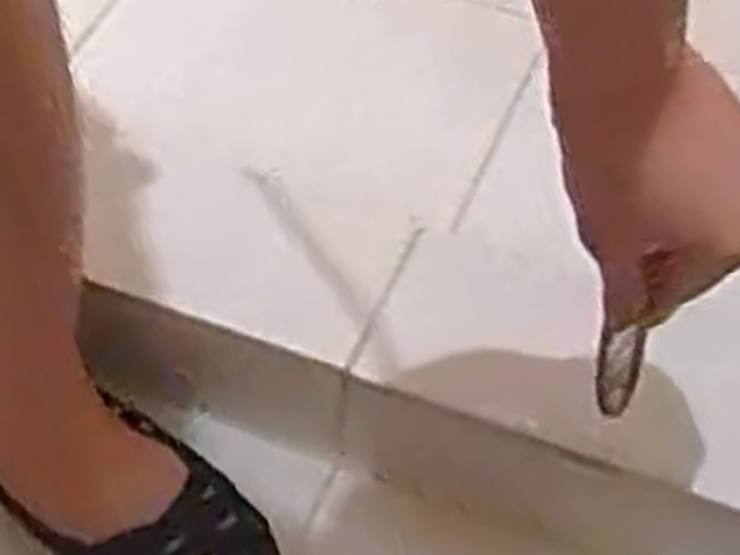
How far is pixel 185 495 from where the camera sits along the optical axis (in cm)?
63.7

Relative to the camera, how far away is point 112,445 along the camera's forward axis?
0.64 m

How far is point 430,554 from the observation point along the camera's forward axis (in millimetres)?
665

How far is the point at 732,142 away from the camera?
1.555 feet

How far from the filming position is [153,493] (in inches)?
24.93

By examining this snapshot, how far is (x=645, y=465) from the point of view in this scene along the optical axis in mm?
634
